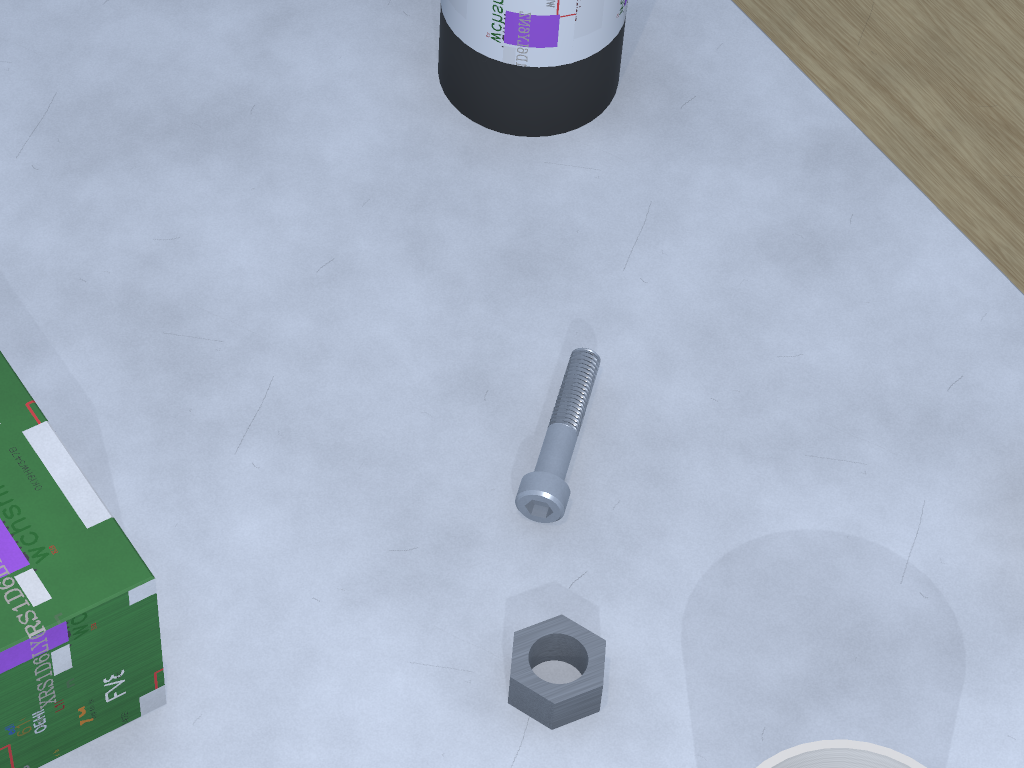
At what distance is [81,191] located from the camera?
3.600 feet

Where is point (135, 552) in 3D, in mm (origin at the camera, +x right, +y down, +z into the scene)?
(-122, 55, 894)

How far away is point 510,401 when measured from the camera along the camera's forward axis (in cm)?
104.0

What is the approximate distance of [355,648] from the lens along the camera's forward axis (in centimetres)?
96.7

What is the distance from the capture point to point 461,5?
1.091 m

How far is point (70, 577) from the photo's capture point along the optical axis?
0.887m

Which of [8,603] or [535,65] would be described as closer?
[8,603]

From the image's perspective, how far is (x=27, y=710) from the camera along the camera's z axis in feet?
2.956

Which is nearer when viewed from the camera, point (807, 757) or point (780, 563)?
point (807, 757)

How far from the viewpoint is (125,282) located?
106.8cm

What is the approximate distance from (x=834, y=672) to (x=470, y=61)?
11.80 inches

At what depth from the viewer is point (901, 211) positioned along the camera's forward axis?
1112mm

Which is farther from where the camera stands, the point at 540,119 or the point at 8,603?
the point at 540,119

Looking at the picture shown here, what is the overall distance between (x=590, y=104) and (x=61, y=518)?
1.079 ft

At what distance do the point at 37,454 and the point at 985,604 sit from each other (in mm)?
342

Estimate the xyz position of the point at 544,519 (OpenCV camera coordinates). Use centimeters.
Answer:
(1.2, 4.9, 100.2)

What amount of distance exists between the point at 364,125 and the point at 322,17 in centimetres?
6.6

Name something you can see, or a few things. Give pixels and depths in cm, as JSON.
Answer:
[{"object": "bolt", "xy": [559, 442], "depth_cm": 101.0}]
